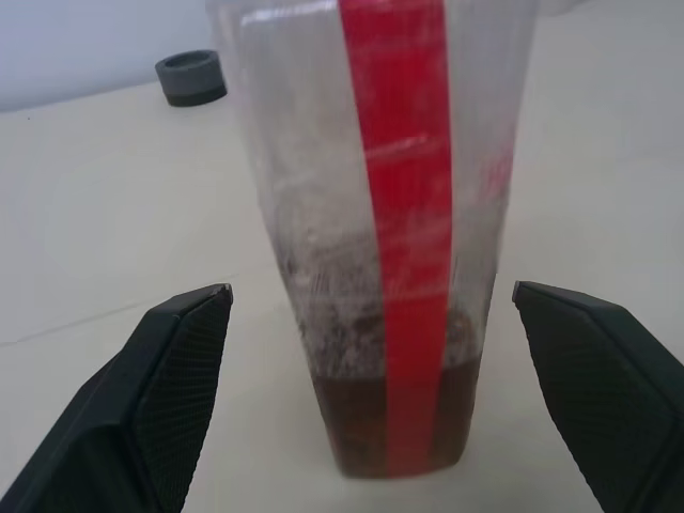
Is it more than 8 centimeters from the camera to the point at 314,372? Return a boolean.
True
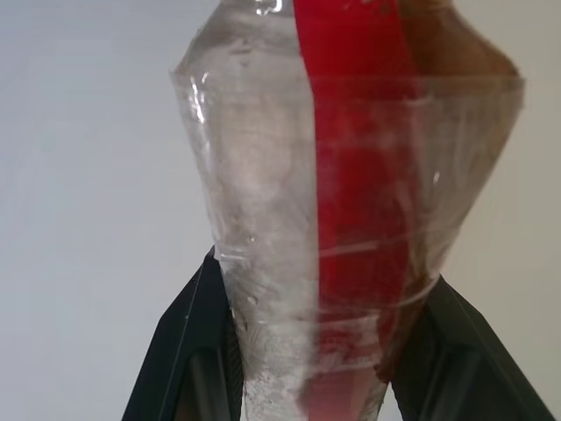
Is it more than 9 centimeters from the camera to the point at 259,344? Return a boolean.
False
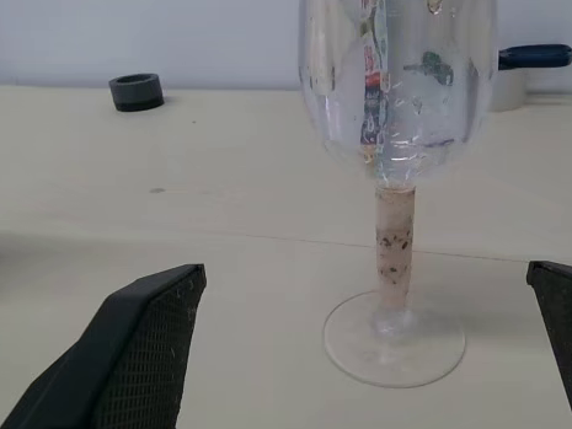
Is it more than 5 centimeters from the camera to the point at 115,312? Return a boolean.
True
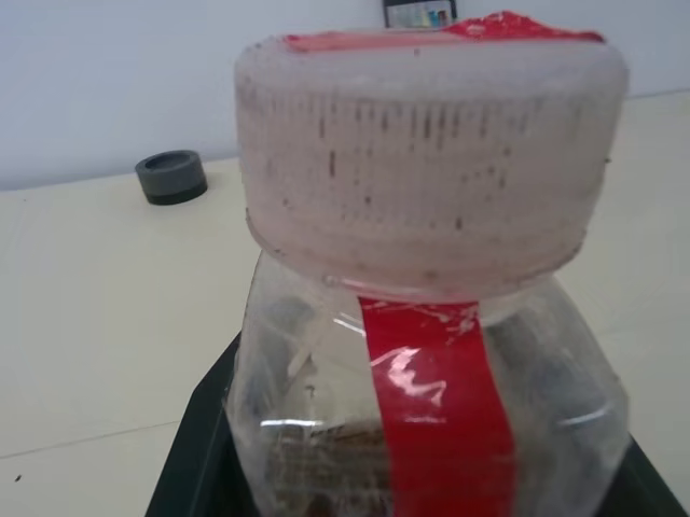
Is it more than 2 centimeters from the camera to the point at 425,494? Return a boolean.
True
